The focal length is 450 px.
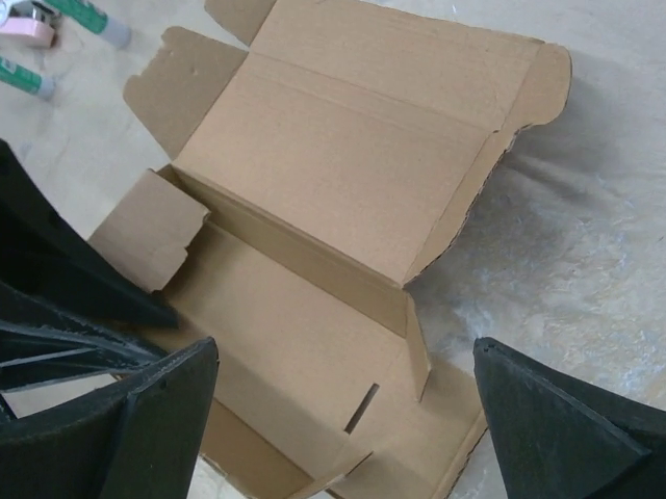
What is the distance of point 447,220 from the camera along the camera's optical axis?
0.643 ft

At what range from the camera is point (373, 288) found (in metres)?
0.224

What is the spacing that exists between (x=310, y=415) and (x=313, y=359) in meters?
0.031

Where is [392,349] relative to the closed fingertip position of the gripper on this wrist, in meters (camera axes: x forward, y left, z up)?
(0.102, -0.029, -0.028)

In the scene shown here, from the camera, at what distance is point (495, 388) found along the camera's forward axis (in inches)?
4.92

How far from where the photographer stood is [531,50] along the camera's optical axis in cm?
20.2

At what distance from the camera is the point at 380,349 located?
0.827 feet

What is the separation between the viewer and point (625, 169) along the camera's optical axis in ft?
0.706

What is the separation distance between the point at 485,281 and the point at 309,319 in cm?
10.5

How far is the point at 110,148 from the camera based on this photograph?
0.381 m

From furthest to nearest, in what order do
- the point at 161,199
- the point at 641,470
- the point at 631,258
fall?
the point at 161,199 > the point at 631,258 > the point at 641,470

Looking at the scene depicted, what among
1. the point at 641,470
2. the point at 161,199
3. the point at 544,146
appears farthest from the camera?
the point at 161,199

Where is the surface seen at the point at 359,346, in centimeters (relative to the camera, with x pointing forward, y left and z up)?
(25.7, -1.5, -5.5)

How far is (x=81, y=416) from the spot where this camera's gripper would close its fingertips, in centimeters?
8.3

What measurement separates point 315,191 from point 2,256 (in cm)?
14.6

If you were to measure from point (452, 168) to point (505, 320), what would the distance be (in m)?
0.086

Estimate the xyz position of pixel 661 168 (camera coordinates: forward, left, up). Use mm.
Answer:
(209, -158, 39)

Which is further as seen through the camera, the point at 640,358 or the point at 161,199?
the point at 161,199

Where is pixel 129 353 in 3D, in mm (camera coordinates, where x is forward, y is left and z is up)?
(216, 96, -50)

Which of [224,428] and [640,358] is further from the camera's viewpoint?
[224,428]

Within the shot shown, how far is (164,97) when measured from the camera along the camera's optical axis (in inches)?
10.72

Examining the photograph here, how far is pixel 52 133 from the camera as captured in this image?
42.0 cm

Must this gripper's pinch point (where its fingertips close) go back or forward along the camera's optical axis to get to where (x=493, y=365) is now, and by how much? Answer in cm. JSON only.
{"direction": "back", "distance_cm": 2.1}

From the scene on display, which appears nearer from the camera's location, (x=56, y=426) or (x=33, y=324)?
(x=56, y=426)

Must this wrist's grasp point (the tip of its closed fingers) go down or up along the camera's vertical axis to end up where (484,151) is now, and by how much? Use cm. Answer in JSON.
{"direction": "up", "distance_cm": 7.2}

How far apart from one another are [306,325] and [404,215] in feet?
0.336

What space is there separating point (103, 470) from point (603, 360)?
21.2 centimetres
